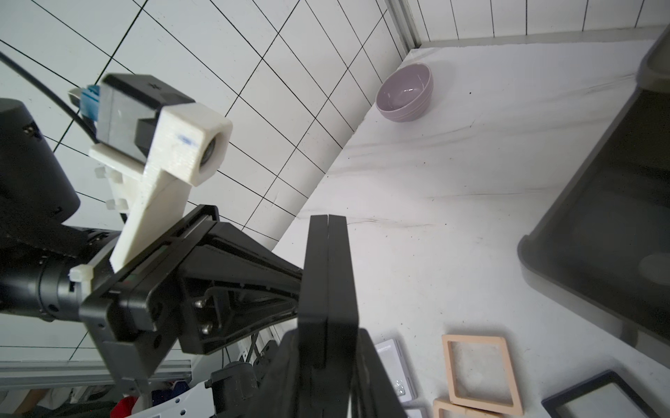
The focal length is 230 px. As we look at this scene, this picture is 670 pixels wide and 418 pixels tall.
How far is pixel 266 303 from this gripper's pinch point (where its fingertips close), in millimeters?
65

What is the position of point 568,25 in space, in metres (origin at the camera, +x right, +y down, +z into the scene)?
(0.406, -0.288, 0.393)

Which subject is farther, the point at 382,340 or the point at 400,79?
the point at 400,79

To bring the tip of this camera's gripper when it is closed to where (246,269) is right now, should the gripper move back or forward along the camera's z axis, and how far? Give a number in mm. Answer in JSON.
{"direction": "forward", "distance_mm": 42}

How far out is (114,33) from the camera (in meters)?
0.355

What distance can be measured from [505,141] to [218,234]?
436mm

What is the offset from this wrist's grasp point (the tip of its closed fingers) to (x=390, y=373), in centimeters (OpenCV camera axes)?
(9.2, 17.1, 24.2)

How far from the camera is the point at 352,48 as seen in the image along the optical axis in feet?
1.816

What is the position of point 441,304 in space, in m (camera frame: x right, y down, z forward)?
(0.165, 0.128, 0.336)

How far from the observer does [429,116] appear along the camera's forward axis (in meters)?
0.487

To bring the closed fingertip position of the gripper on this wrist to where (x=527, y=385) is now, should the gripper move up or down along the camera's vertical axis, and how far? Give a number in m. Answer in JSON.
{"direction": "down", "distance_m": 0.130}

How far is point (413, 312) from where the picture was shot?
35.4 centimetres

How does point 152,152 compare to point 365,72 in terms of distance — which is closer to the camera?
point 152,152

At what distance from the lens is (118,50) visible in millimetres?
365

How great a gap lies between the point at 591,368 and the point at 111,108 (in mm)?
433

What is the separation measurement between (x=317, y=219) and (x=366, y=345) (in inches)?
2.25

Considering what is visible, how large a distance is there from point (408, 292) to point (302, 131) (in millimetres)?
403

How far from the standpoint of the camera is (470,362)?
0.960 ft

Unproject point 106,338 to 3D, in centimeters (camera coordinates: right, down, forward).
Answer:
(-10.2, 5.6, 10.9)

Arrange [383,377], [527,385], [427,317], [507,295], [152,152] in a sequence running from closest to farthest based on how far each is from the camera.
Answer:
1. [383,377]
2. [152,152]
3. [527,385]
4. [507,295]
5. [427,317]

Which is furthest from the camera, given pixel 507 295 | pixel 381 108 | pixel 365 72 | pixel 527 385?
pixel 365 72

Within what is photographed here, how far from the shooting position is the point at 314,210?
593mm

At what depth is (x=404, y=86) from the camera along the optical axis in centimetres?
53.6

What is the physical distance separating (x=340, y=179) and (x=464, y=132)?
274 millimetres

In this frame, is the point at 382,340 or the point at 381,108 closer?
the point at 382,340

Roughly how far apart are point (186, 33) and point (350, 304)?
1.667 ft

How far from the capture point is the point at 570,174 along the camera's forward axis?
30.7cm
